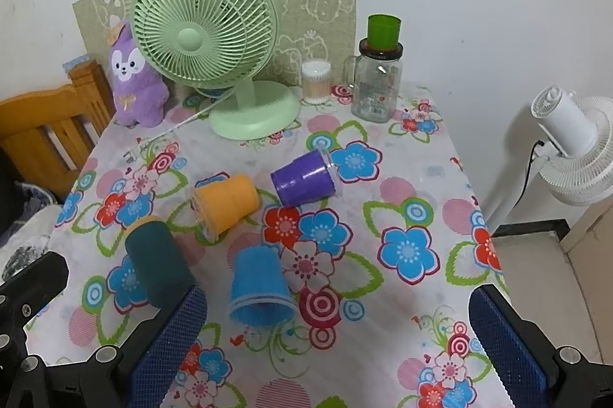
The blue cup at (x=261, y=298) is where the purple plush toy has to end up. Which way does it move, left or right?
Answer: Right
To head to the blue cup at (x=261, y=298), should the purple plush toy move down or up in the image?
Answer: Down
Considering the gripper fingers open to 200 mm, is the purple cup at (x=307, y=180) too wide to fit between them? Yes or no?
Answer: No
With an aperture of 37 mm, is the gripper wide enough for the orange cup at (x=221, y=203)? Yes or no?
Answer: No
With the purple plush toy as the destination, does the blue cup at (x=261, y=298) travel closer to the camera or farther from the camera?
Answer: Farther
Tell me whether the purple plush toy needs to go down or up in the image to reach the purple cup at (x=307, y=180).
Answer: Down
